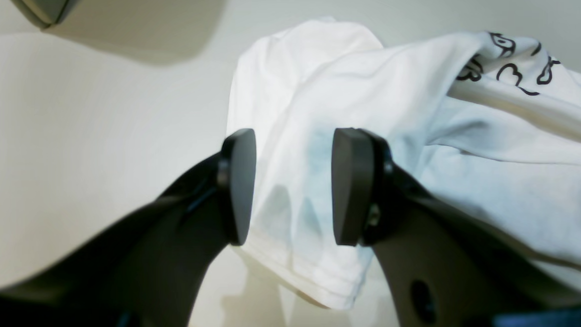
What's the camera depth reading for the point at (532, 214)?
209 mm
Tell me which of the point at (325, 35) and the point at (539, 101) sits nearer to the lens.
The point at (539, 101)
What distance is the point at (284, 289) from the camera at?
196 mm
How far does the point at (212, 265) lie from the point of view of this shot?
202 mm
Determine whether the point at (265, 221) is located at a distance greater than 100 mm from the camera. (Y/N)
Y
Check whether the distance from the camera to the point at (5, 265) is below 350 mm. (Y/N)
Y
